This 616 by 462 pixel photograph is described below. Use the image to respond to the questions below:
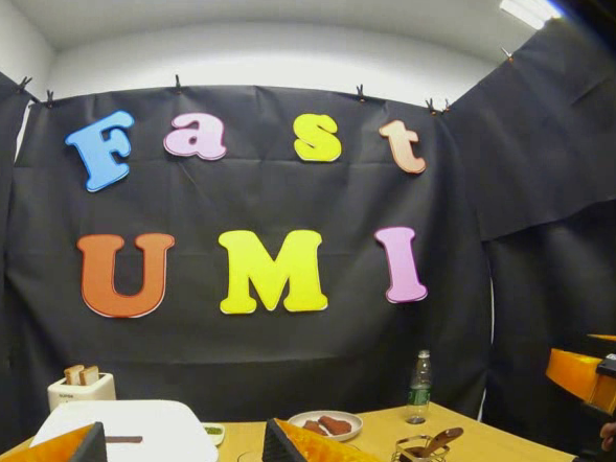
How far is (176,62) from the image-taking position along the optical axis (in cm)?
168.3

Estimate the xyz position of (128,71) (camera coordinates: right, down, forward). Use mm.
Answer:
(-953, -1161, 1604)

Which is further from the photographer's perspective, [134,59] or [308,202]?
[134,59]

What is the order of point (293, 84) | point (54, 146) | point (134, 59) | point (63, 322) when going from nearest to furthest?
point (63, 322)
point (54, 146)
point (293, 84)
point (134, 59)

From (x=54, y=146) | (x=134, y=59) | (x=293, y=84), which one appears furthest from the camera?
(x=134, y=59)

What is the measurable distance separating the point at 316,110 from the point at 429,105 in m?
0.661

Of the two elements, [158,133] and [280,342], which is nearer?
[280,342]

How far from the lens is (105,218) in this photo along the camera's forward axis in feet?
3.086

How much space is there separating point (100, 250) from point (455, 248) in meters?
1.303

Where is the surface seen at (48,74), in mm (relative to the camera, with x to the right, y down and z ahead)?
(-1554, -1332, 1520)

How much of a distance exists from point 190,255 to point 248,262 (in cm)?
18.6

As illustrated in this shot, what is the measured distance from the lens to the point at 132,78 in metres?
1.582

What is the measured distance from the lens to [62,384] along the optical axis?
51.4cm

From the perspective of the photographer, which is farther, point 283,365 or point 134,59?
point 134,59

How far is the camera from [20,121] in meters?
0.836

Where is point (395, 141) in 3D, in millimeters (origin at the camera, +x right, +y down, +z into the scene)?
(401, -435, 1366)

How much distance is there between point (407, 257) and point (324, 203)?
0.368 m

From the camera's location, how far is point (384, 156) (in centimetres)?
131.9

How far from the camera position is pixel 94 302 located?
2.743ft

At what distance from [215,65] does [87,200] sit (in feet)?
4.234

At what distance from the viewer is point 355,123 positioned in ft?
4.435

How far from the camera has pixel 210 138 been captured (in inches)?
44.96

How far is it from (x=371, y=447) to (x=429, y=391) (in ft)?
0.782
